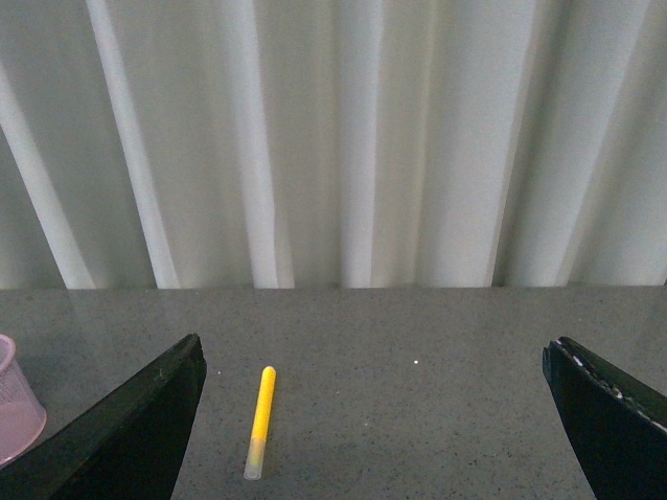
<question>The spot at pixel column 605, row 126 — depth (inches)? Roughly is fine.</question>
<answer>20 in</answer>
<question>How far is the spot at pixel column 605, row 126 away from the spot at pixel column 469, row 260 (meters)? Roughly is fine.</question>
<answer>0.24 m</answer>
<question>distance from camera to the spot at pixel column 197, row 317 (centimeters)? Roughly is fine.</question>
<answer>59 cm</answer>
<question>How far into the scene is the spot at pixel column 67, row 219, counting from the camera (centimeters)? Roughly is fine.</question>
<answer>60 cm</answer>
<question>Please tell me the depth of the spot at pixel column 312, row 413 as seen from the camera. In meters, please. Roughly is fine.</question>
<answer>0.44 m</answer>
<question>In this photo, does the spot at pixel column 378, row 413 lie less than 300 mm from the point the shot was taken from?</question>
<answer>No</answer>
